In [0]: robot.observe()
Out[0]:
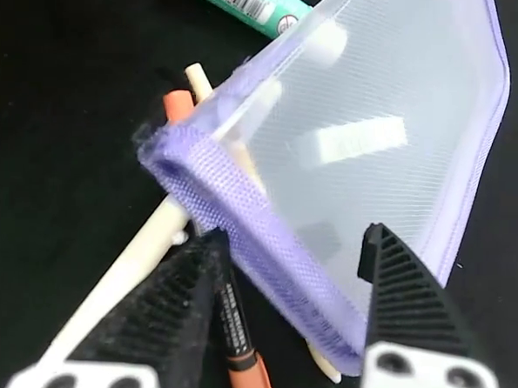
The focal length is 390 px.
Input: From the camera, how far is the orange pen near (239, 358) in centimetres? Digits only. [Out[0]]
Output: 14.5
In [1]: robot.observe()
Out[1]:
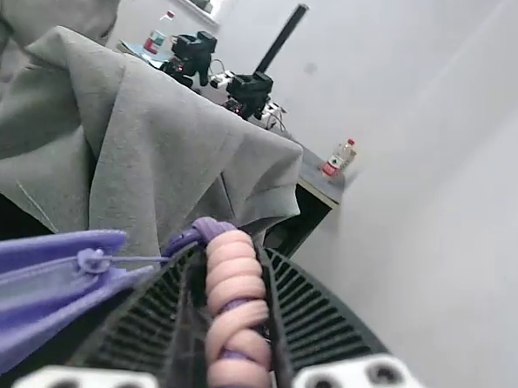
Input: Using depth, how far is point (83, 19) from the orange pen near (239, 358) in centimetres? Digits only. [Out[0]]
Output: 13.7
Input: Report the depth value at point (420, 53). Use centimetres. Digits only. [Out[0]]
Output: 22.7
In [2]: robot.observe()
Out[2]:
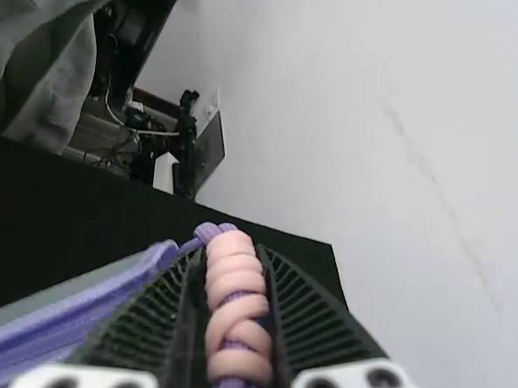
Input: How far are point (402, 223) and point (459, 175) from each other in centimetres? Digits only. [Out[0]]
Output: 6.5
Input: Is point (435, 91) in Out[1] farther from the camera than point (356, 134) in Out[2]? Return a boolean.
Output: true
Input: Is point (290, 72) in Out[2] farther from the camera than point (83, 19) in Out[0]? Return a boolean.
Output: true
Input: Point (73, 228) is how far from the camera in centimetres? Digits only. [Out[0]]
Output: 13.6
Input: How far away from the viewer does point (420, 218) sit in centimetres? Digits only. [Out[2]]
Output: 55.9
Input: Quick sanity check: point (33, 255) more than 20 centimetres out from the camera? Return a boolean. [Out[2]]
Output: true
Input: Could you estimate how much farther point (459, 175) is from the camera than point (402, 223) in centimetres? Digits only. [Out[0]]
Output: 3.6
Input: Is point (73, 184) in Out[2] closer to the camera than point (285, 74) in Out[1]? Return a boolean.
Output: true
